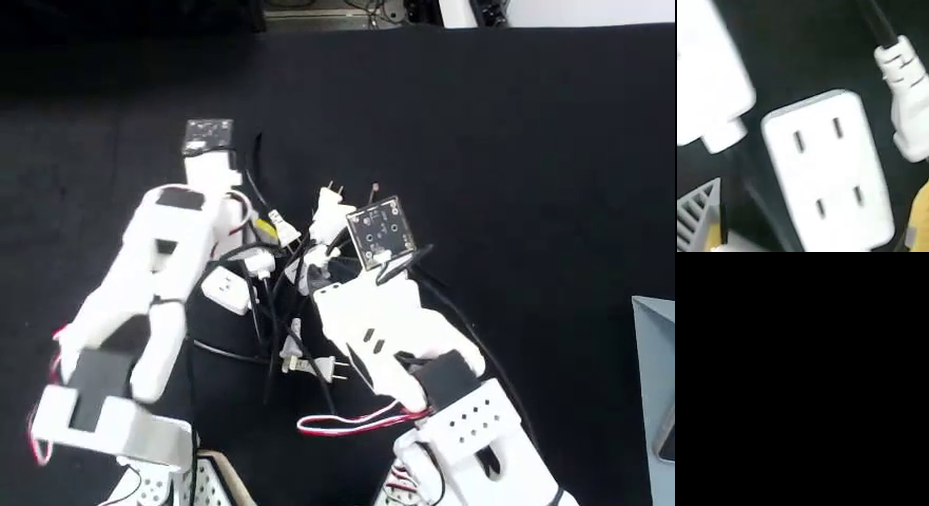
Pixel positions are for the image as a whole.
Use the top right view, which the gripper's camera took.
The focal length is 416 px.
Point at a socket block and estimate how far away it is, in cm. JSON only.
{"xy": [830, 178], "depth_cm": 11.4}
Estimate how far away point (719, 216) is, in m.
0.12
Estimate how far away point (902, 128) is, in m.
0.12
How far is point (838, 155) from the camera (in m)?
0.11
